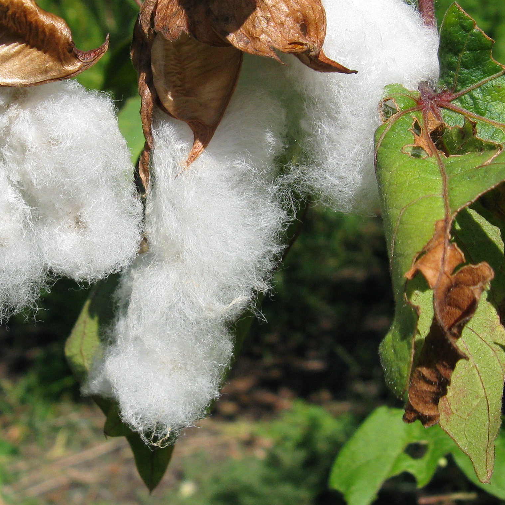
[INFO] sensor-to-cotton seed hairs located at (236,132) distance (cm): 19
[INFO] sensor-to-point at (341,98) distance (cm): 19
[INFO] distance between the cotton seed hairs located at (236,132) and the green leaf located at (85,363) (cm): 7
